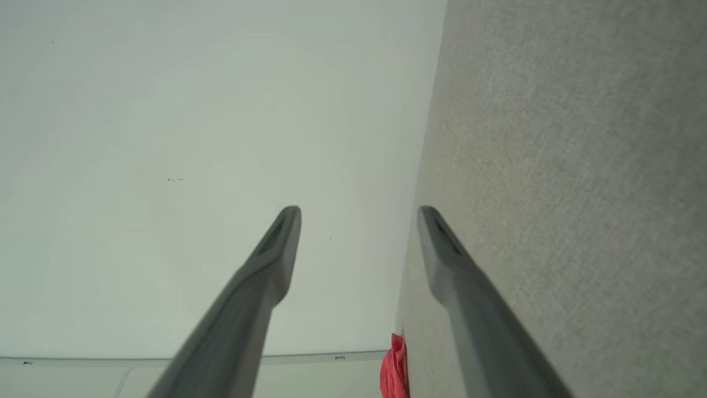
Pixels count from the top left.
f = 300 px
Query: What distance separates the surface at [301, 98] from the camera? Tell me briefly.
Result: About 532 millimetres.
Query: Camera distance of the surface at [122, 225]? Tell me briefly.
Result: Approximately 638 millimetres.
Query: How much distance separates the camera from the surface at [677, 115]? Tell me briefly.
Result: Somewhere near 91 millimetres.
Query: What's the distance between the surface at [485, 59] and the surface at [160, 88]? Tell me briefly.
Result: Approximately 542 millimetres.
